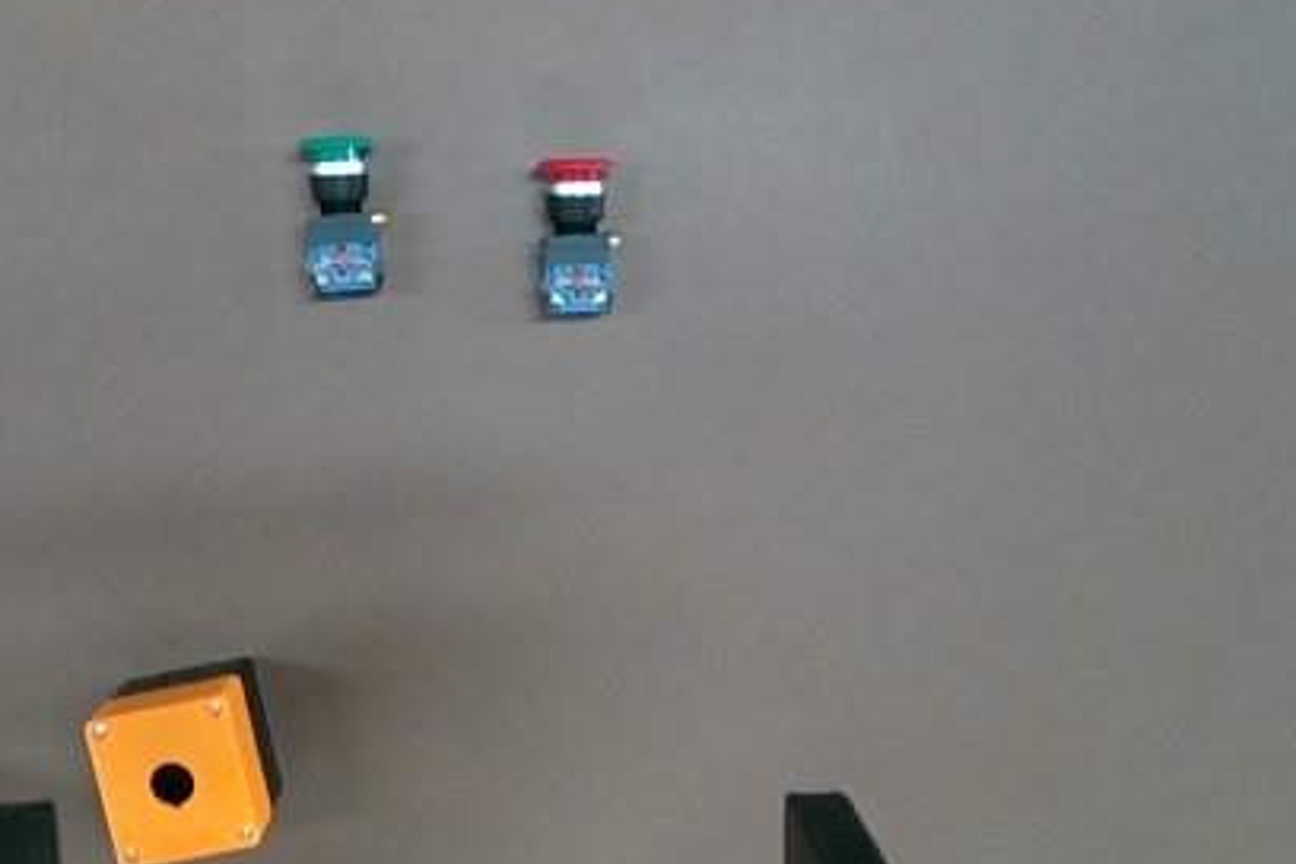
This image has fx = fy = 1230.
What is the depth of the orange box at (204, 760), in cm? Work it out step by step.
True span ≈ 8.4 cm
Edge pixels: (99, 784), (270, 746)
Span in the image = √((270 - 99)² + (784 - 746)²) = 175 px
Distance = focal length · true span / span in the image = 1230 · 8.4 / 175 = 59.0 cm
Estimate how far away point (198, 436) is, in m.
0.65
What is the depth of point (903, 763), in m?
0.66
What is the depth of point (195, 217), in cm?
63.7
